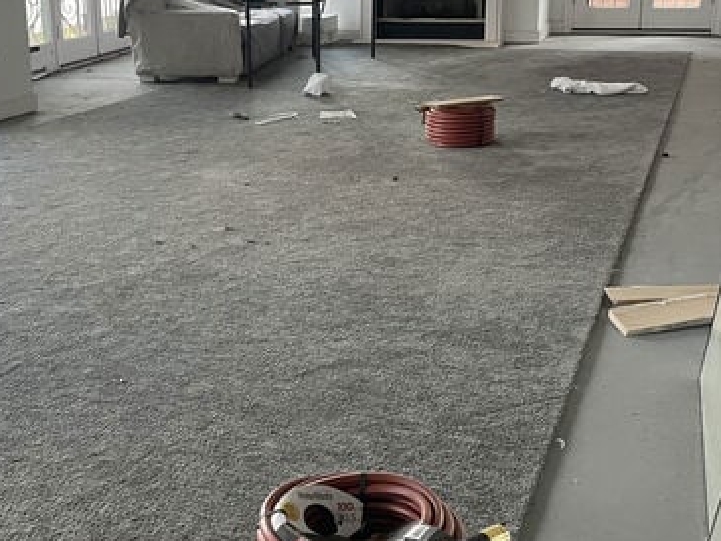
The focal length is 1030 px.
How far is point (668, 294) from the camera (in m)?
3.516
